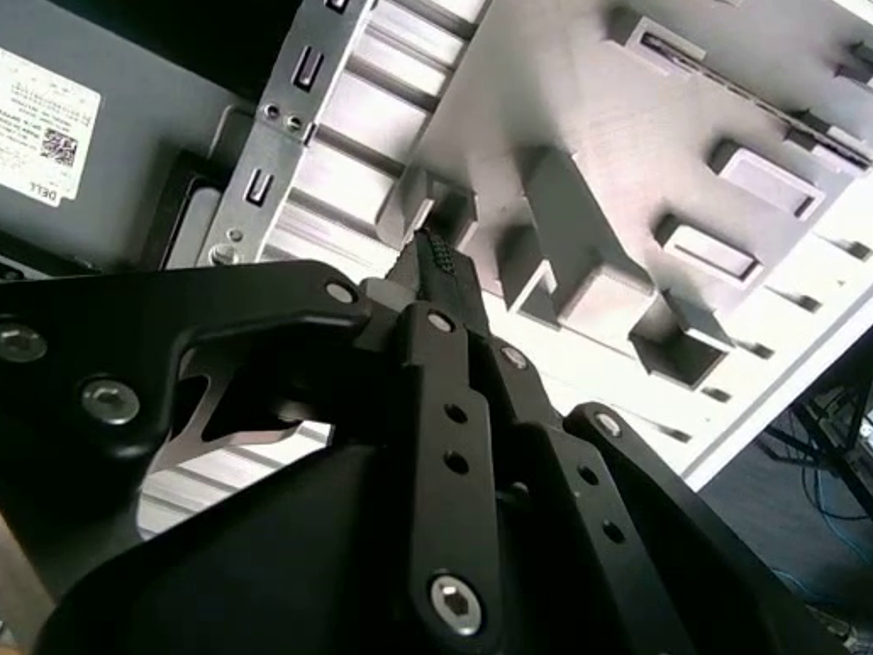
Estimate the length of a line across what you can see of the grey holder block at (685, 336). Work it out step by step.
Real span ≈ 5.0 cm
Endpoints: (652, 374), (709, 311)
Span in pixels = √((709 - 652)² + (374 - 311)²) = 85 px
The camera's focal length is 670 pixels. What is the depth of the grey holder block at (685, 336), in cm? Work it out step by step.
Distance = focal length × real span / span in pixels = 670 × 5.0 / 85 = 39.4 cm
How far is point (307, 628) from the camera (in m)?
0.065
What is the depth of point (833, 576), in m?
1.715
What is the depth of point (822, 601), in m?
1.773
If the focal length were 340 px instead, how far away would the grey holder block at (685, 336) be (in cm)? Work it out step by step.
Distance = focal length × real span / span in pixels = 340 × 5.0 / 85 = 20.0 cm
